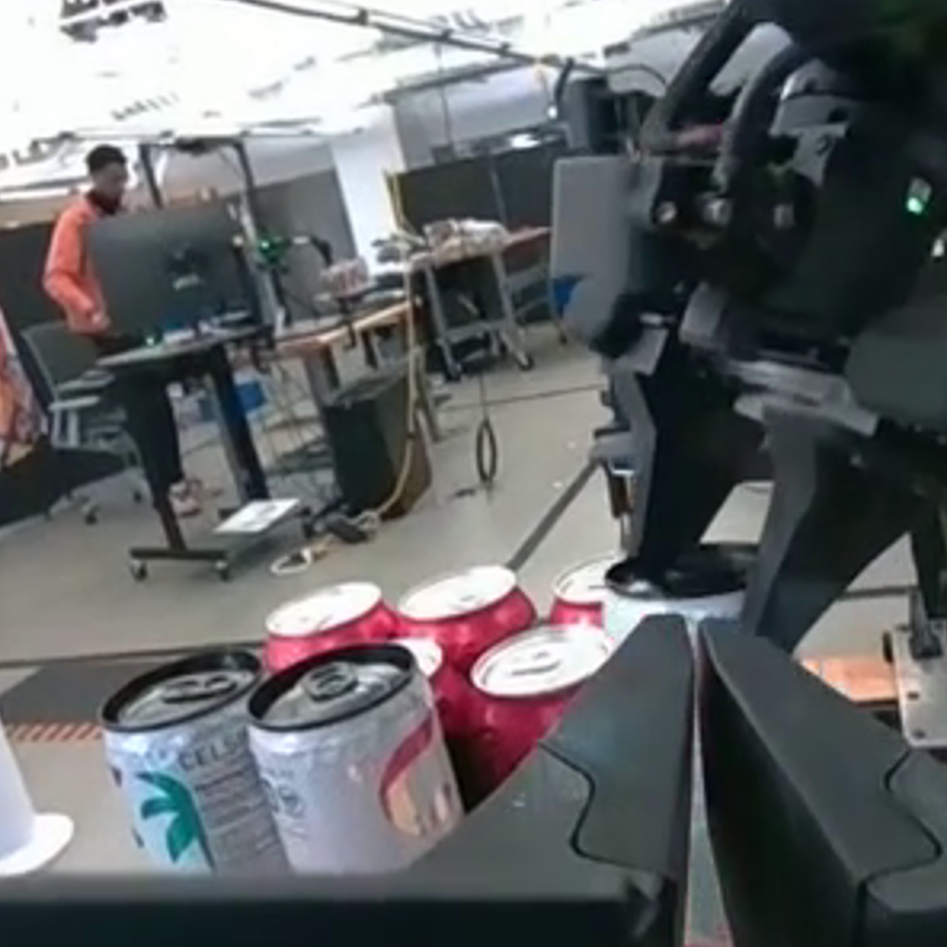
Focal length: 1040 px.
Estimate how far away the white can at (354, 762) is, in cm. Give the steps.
True span ≈ 5.2 cm
Edge pixels: (268, 789), (439, 736)
Span in the image = √((439 - 268)² + (789 - 736)²) = 179 px
Depth = focal length · true span / span in the image = 1040 · 5.2 / 179 = 30.2 cm
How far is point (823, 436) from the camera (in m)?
0.260
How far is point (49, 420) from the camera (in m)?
5.271
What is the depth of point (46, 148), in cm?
512.0
